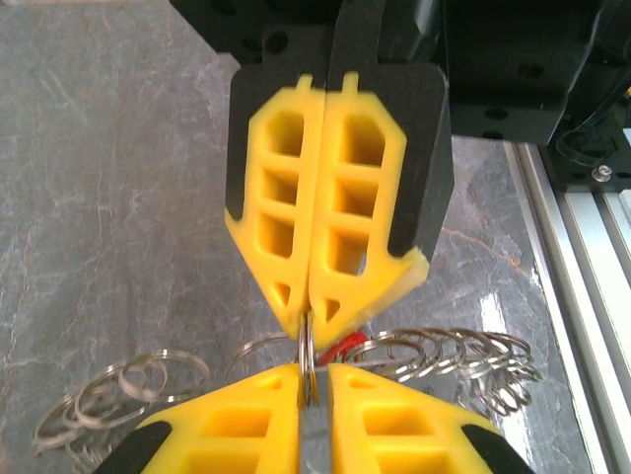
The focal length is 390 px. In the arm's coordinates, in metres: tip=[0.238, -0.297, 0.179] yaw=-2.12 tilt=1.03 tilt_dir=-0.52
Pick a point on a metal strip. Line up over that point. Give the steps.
Metal strip: pixel (605, 432)
Where the gripper would land: (315, 381)
Gap right in the picture ≈ 0.165 m
Gap up in the picture ≈ 0.007 m (measured in the arm's xy plane; from this camera angle, the point appears below the landing spot)
Picture right, in the arm's axes = (cos(yaw), sin(yaw)) = (cos(-2.12), sin(-2.12)) = (-0.522, -0.853)
Picture up, in the arm's axes = (-sin(yaw), cos(yaw)) = (0.853, -0.522)
Move = gap right · picture right + gap up · picture up = 0.165 · (-0.522, -0.853) + 0.007 · (0.853, -0.522) = (-0.080, -0.144) m
New position = tip + move = (0.238, -0.297) + (-0.080, -0.144) = (0.158, -0.441) m
Distance to move = √((-0.080)² + (-0.144)²) = 0.165 m
Lined up before the move (within 0.02 m)? 0.165 ≥ 0.02, so no
